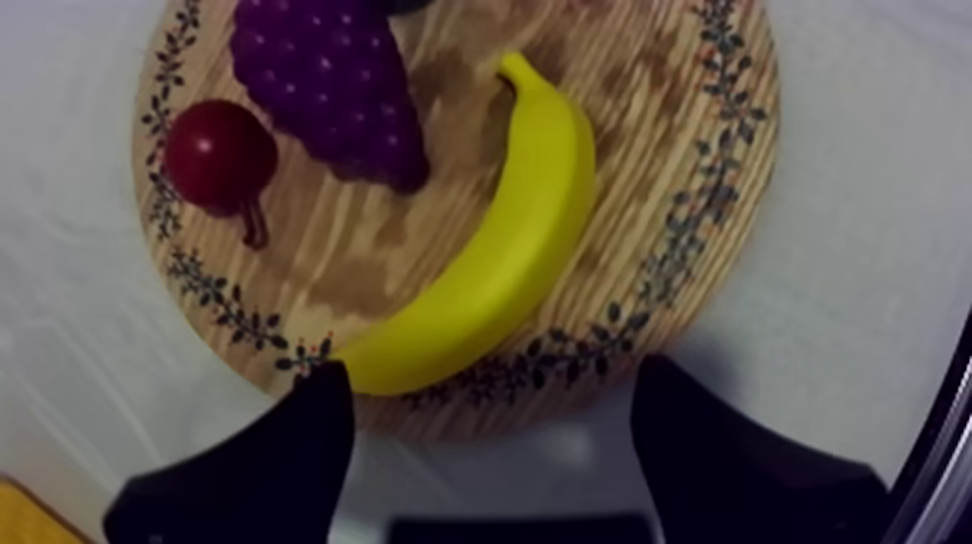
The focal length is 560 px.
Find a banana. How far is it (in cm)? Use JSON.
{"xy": [492, 261], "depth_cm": 20.4}
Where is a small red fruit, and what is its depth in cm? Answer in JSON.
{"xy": [217, 151], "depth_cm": 22.1}
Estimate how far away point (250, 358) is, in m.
0.248
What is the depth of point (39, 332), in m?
0.286
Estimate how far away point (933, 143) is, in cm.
21.0
